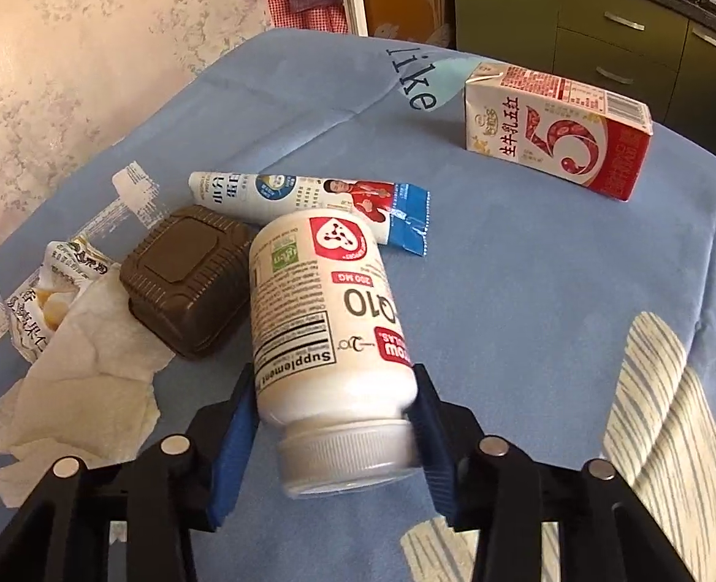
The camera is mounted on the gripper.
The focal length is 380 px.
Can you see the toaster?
no
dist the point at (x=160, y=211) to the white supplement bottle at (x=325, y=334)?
204 mm
